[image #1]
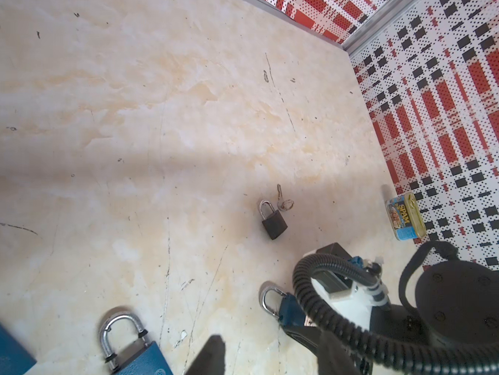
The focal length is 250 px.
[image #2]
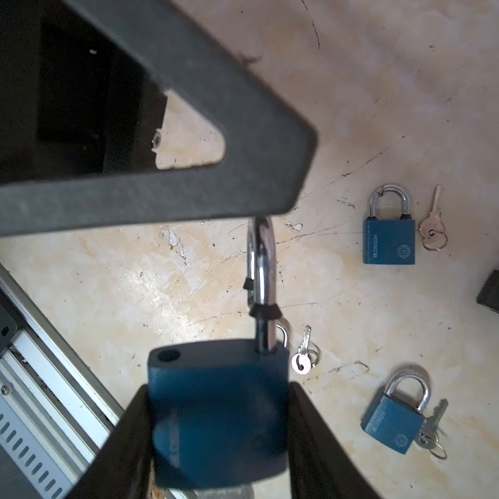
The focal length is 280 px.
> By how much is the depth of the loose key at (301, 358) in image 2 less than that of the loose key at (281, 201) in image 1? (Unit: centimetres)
12.8 cm
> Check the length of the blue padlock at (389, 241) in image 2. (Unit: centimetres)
6.3 cm
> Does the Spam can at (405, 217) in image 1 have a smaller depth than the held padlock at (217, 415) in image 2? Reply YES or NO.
NO
